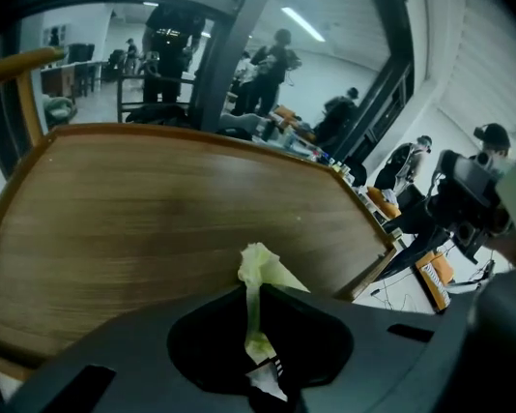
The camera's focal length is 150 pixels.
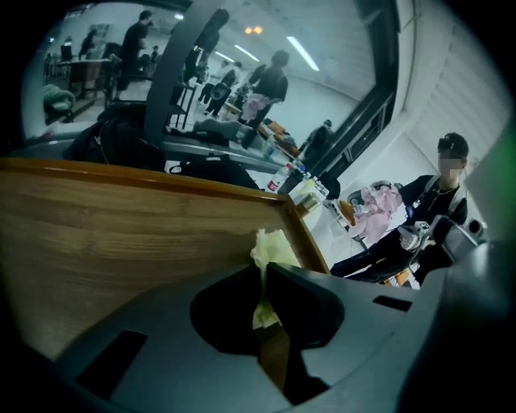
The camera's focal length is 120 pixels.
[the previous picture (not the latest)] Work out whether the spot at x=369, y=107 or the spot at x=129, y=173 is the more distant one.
spot at x=369, y=107

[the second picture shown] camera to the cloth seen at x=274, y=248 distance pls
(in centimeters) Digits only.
10.9

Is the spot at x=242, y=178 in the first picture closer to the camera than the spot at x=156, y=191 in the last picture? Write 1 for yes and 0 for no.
0

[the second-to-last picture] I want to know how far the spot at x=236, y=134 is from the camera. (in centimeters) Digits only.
96.0

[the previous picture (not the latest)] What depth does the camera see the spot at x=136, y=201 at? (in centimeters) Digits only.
11.9

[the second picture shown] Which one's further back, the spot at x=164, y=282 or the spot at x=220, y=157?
spot at x=220, y=157

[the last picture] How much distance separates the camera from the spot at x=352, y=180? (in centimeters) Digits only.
197.2

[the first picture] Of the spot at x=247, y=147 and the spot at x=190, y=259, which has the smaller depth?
spot at x=190, y=259

